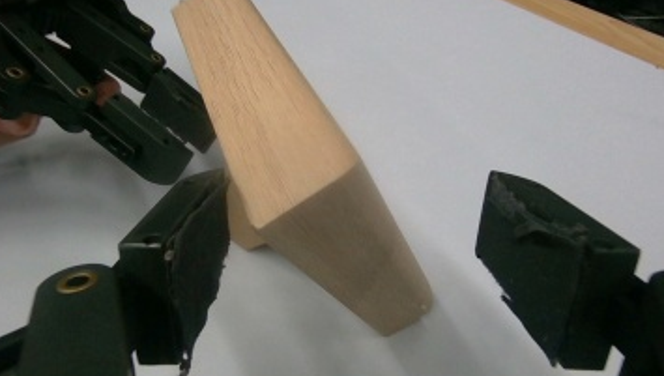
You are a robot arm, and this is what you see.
1. How far into the scene is the point at (283,144), counting from the camera (cm)?
9.8
2. For the point at (414,274) and the point at (490,221), whose distance to the camera is larger?
point at (414,274)
3. Depth to the point at (129,227), please. Give it in cm.
22.5
4. Is it the point at (621,328) or the point at (17,19) that's farther from the camera?
point at (17,19)
5. dist the point at (17,19) to the point at (414,274) (cm)?
18.4
6. What's the range from the camera to the point at (520,103) (cm)?
30.0
7. What's the 3D distance the point at (490,221) to the point at (283,144) (cm)?
5.1
